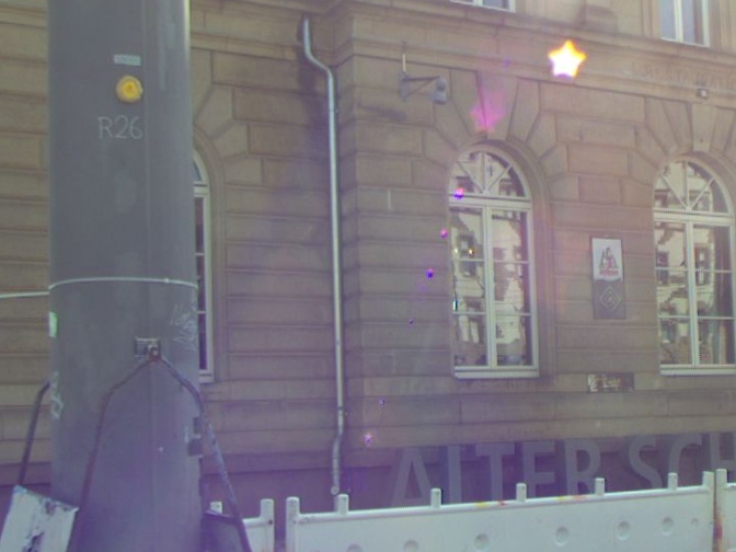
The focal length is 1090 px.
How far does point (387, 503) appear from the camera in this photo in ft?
37.7

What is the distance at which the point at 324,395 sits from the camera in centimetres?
1233

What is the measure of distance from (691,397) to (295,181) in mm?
5897

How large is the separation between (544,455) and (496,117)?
3.95 metres

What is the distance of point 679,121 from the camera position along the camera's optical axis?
47.9ft

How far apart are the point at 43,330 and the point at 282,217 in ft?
9.54

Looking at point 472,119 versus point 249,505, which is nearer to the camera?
point 249,505

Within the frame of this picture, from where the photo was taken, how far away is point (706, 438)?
13557 mm

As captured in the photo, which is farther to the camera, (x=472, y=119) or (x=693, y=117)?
(x=693, y=117)

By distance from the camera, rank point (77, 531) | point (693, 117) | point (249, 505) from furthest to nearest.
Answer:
point (693, 117) > point (249, 505) > point (77, 531)

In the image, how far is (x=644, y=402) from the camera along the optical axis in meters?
13.8

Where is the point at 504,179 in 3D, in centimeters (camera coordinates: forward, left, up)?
(1415, -178, 120)

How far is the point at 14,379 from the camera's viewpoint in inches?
429

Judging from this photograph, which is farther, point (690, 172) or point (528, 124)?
point (690, 172)

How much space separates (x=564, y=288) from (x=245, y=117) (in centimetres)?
435

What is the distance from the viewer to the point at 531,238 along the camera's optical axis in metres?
13.6

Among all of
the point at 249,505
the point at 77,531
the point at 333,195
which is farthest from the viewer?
the point at 333,195

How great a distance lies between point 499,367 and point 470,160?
8.06 ft

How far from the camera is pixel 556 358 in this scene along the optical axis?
13.3m

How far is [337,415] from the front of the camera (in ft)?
40.8

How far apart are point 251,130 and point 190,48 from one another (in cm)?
896

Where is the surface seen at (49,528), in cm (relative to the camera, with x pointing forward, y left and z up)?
(1078, 317, -242)

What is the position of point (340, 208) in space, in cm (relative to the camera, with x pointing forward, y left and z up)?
(1257, 32, 73)
